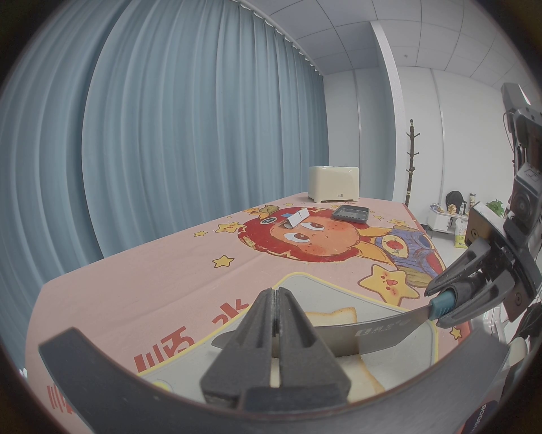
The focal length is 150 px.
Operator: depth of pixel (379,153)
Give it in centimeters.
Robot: 205.3
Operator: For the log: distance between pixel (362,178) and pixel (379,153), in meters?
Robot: 0.552
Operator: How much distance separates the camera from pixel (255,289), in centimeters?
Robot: 17.9
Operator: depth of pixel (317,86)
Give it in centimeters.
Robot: 198.5
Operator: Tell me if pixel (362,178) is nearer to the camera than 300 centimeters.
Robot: yes
